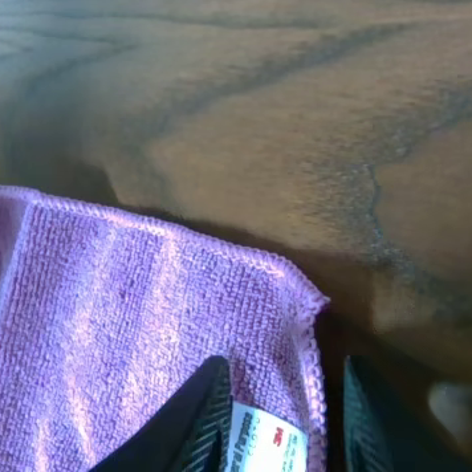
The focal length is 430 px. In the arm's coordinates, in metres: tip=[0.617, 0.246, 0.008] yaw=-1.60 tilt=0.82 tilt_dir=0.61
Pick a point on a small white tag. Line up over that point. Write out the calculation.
Small white tag: pixel (268, 444)
Where the gripper would land: (301, 385)
Error right in the picture: about -0.011 m
Error up in the picture: about -0.015 m
Picture right, in the arm's axes = (cos(yaw), sin(yaw)) = (cos(-1.60), sin(-1.60)) = (-0.029, -1.000)
Picture up, in the arm's axes = (-sin(yaw), cos(yaw)) = (1.000, -0.029)
Move = error right * picture right + error up * picture up = -0.011 * (-0.029, -1.000) + (-0.015) * (1.000, -0.029) = (-0.015, 0.011) m
New position = tip + move = (0.617, 0.246) + (-0.015, 0.011) = (0.602, 0.257) m
Length of the move = sqrt((-0.015)^2 + 0.011^2) = 0.019 m
Lined up before moving (within 0.02 m)? 0.019 < 0.02, so yes
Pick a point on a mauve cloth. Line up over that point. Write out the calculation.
Mauve cloth: pixel (65, 301)
Where the gripper would land: (301, 385)
Error right in the picture: about -0.095 m
Error up in the picture: about 0.021 m
Picture right, in the arm's axes = (cos(yaw), sin(yaw)) = (cos(-1.60), sin(-1.60)) = (-0.029, -1.000)
Picture up, in the arm's axes = (-sin(yaw), cos(yaw)) = (1.000, -0.029)
Move = error right * picture right + error up * picture up = -0.095 * (-0.029, -1.000) + 0.021 * (1.000, -0.029) = (0.024, 0.094) m
New position = tip + move = (0.617, 0.246) + (0.024, 0.094) = (0.641, 0.340) m
Length of the move = sqrt(0.024^2 + 0.094^2) = 0.097 m
Lined up before moving (within 0.02 m)? 0.097 >= 0.02, so no
